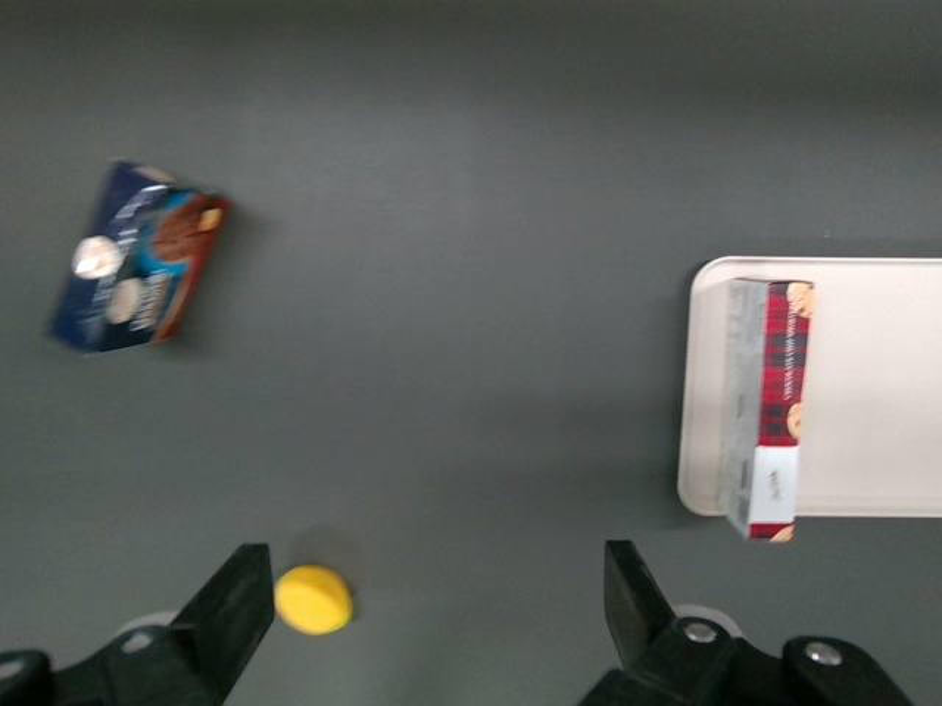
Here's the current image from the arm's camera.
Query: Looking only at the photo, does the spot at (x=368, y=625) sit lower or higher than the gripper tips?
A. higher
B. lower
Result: B
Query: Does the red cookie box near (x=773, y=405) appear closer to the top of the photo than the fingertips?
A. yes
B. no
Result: A
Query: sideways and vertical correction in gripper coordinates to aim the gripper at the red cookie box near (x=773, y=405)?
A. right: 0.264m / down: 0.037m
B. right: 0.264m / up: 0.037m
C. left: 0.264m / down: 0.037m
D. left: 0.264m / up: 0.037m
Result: A
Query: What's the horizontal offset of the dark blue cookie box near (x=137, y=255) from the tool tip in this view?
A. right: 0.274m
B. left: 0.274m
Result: B
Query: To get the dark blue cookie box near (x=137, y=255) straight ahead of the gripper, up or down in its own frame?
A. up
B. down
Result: A
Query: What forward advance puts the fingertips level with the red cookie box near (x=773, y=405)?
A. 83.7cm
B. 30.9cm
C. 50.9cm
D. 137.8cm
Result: B
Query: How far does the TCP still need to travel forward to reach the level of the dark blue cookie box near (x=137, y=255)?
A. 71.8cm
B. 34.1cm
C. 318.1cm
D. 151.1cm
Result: B
